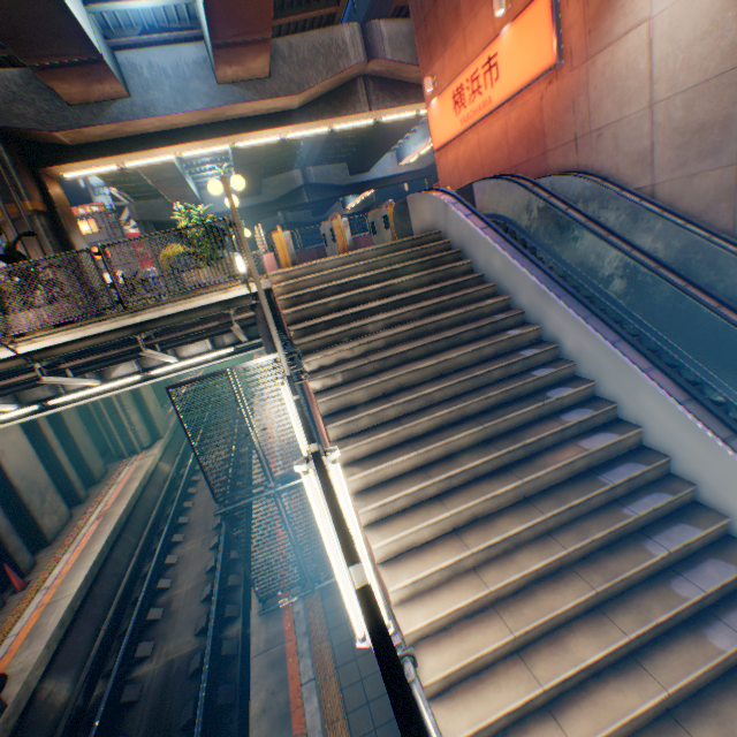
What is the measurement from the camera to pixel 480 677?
11.8ft

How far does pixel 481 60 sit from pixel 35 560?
20051mm

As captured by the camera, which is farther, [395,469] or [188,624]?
[188,624]

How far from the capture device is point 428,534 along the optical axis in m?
4.41

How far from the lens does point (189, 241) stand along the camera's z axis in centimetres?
734

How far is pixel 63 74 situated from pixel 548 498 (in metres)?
18.1

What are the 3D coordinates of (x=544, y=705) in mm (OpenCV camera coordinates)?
(1654, 3172, 3471)

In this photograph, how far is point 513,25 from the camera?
9867 mm

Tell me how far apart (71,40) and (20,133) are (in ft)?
17.7

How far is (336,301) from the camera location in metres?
7.03

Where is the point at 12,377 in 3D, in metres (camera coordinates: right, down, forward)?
(-7.78, 0.19, 8.04)

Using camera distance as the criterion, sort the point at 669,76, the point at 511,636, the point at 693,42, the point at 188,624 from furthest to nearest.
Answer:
the point at 188,624
the point at 669,76
the point at 693,42
the point at 511,636

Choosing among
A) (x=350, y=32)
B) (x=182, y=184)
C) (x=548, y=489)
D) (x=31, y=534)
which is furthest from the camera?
(x=182, y=184)

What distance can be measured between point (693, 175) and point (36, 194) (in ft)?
69.4

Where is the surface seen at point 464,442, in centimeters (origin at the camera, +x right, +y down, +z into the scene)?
(134, 104, 514)

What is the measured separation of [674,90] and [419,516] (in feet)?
30.7

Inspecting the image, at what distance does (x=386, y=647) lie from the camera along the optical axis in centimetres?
125

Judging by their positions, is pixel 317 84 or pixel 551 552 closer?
pixel 551 552

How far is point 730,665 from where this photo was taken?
3.62 metres

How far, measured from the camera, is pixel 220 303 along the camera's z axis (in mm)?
8016

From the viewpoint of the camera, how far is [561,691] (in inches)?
139

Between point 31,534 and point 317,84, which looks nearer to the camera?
point 31,534

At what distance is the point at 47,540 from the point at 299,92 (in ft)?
62.4
